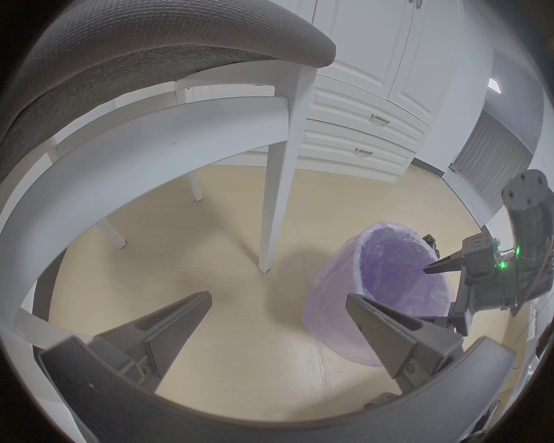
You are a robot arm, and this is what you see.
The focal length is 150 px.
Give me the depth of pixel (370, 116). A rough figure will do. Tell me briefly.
513 millimetres, roughly.
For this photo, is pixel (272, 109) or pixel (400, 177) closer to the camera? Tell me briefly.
Pixel (272, 109).
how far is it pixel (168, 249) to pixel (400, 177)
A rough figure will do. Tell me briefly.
roughly 1515 millimetres
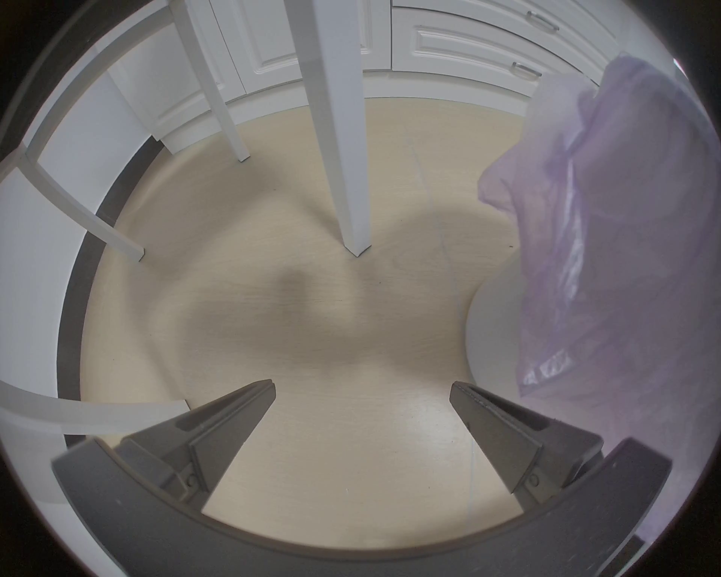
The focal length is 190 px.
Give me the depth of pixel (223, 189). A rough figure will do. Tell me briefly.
318 millimetres, roughly.
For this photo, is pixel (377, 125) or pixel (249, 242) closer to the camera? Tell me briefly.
Pixel (249, 242).
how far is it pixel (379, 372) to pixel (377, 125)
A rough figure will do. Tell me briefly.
roughly 481 millimetres
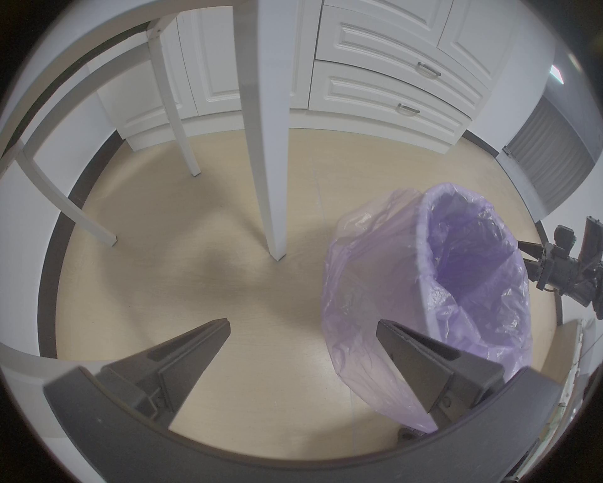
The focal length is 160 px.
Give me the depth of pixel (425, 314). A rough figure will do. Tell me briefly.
80 millimetres, roughly.
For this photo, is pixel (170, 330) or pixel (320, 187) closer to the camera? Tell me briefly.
Pixel (170, 330).
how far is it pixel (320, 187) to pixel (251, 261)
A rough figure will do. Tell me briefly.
roughly 264 millimetres
